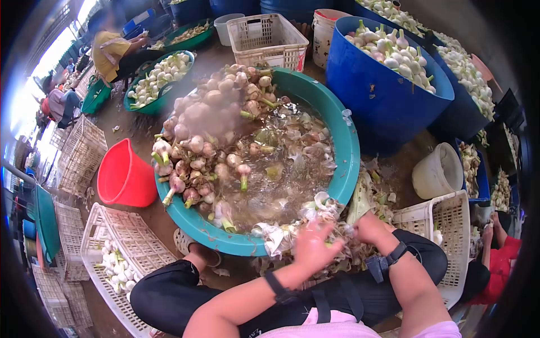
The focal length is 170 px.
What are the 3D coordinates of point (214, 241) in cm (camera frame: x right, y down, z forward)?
(-15.6, 20.7, 46.1)

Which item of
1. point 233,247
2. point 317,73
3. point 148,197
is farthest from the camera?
point 317,73

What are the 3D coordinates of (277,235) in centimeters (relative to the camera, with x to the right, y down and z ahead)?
(2.6, 17.3, 44.7)

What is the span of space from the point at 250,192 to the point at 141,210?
0.62 metres

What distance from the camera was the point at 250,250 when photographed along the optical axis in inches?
17.55

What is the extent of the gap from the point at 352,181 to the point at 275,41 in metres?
1.15

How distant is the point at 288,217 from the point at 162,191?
44.0 cm

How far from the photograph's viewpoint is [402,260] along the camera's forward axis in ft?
0.79

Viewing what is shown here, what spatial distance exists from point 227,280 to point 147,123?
1043mm

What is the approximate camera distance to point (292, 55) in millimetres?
712

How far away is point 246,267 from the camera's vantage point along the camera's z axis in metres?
0.62

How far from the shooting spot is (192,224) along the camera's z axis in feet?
1.58

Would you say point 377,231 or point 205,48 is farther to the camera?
point 205,48

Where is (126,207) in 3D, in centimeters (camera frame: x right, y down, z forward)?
(-79.8, 20.9, 72.3)

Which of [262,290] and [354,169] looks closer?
[262,290]

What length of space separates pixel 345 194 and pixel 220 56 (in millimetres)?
1210

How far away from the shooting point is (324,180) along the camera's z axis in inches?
24.28

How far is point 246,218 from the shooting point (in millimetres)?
561

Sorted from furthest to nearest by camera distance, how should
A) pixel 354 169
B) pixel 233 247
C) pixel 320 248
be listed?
pixel 354 169 → pixel 233 247 → pixel 320 248

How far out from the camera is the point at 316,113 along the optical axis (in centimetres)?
69.7

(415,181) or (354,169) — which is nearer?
(354,169)

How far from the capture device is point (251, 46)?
1.04 meters

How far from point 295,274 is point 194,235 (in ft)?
1.09
